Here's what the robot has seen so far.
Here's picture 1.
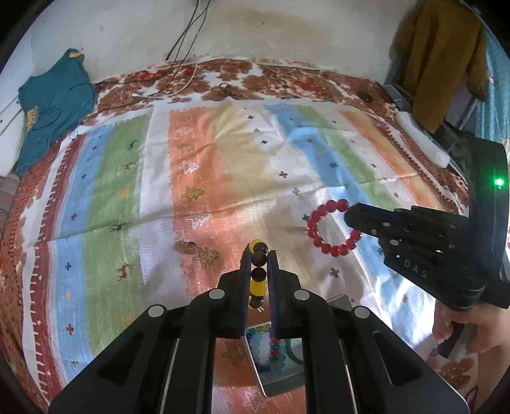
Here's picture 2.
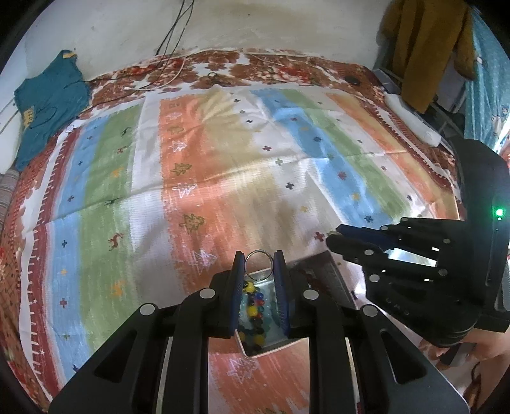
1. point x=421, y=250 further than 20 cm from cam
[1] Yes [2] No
[2]
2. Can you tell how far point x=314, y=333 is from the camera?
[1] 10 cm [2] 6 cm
[2]
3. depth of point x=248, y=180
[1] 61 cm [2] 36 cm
[2]
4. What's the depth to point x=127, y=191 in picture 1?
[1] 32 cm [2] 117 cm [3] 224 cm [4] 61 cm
[1]
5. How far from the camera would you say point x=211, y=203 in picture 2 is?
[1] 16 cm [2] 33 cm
[2]
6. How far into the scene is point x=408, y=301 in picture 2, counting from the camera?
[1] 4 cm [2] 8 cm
[2]
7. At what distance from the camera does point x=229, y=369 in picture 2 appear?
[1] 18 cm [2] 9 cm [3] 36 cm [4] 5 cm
[1]
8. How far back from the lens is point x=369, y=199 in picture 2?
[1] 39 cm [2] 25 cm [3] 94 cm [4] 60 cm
[1]
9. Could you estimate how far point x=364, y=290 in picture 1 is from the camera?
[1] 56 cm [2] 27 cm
[2]
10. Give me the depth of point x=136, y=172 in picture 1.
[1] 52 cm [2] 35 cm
[2]
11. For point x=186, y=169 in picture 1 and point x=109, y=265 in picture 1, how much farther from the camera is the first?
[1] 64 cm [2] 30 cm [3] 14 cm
[3]
